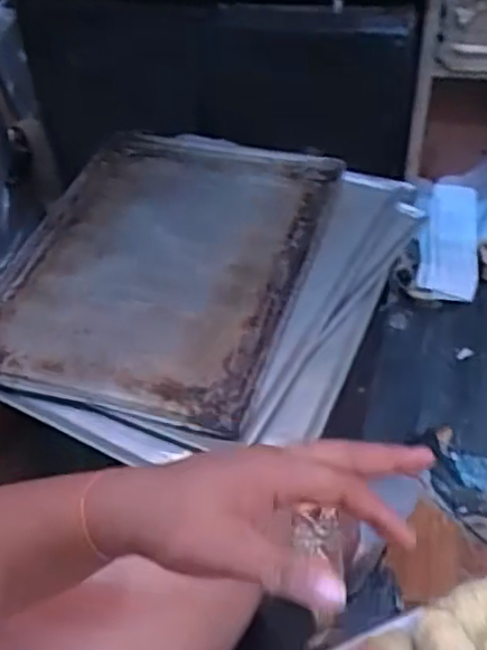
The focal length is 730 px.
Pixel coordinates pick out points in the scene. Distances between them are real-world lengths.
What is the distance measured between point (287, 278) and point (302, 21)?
0.410m

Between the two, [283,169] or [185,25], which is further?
[185,25]

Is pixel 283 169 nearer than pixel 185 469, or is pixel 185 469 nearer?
pixel 185 469

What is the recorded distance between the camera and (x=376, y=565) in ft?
2.957

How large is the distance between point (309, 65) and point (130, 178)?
0.955 feet

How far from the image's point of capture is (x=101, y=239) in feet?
2.916

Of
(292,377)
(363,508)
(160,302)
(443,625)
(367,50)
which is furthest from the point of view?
(367,50)

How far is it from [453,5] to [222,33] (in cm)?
32.7

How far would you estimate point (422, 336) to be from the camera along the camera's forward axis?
3.994 feet

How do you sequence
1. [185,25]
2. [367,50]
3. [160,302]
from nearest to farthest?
[160,302] → [367,50] → [185,25]

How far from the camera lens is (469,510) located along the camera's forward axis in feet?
3.140

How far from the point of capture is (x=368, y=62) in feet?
3.178

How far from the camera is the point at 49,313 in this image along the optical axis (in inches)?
31.23

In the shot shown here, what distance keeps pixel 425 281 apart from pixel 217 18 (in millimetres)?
519

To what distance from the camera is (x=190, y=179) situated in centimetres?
97.7

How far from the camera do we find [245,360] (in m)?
0.717

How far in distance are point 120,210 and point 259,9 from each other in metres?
0.367

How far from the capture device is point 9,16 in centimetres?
107.9

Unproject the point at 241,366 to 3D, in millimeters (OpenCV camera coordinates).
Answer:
(-2, 41, 713)

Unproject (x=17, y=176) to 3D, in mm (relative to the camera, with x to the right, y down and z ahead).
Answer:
(-315, -207, 1028)

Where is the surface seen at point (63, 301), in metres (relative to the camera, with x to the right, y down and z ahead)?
(-0.199, -0.026, 0.810)

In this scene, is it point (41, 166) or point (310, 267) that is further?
point (41, 166)

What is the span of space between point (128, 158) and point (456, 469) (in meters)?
0.625
